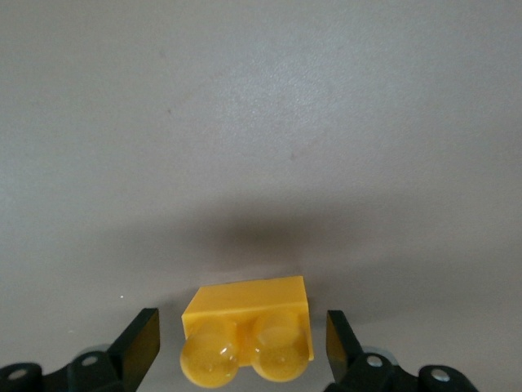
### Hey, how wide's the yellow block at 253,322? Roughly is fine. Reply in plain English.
A gripper closing on the yellow block at 253,322 needs an opening of about 6 cm.

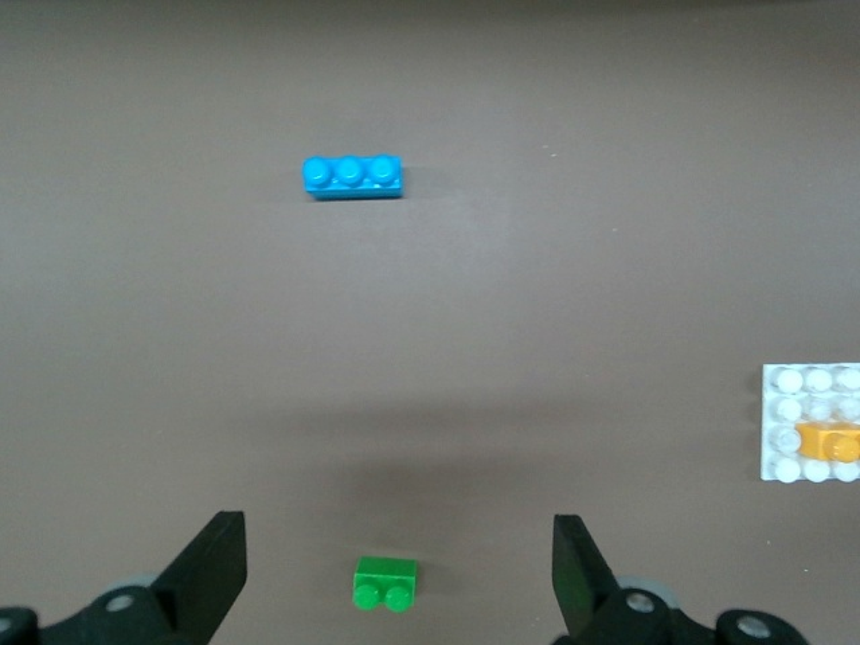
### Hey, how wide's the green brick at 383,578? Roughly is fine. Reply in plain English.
A gripper closing on the green brick at 383,578 needs an opening of about 6 cm.

